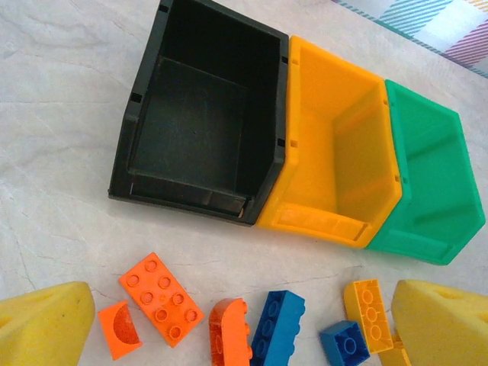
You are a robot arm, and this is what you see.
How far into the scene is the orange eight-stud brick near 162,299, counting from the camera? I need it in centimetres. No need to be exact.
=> 22 cm.
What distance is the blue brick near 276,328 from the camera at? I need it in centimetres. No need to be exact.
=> 23 cm.
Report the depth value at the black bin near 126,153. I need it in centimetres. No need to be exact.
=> 20 cm.
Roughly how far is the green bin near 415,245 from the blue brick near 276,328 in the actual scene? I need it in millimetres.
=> 180 mm.
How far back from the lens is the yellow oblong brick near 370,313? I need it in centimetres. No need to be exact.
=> 29 cm.
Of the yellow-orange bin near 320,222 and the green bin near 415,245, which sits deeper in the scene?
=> The green bin.
